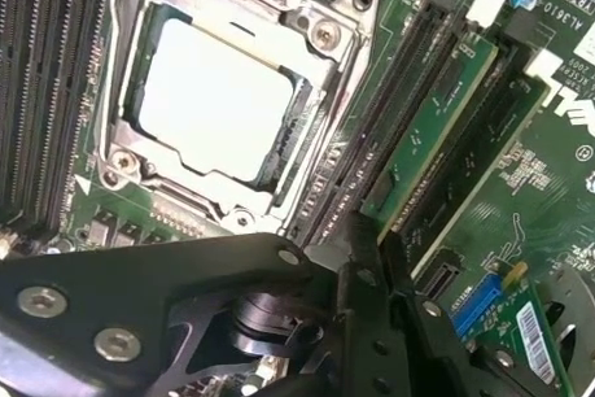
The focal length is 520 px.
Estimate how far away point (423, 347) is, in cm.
11.3
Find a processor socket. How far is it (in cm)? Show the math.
Position in the image: (235, 74)
Opposite edges: (104, 83), (342, 118)
Apparent size = sqrt((342 - 104)^2 + (118 - 83)^2) = 241 px
Real size: about 7.8 cm
Depth = focal length * real size / apparent size = 520 * 7.8 / 241 = 16.8 cm
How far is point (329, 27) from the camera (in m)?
0.15
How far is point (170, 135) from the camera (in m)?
0.17
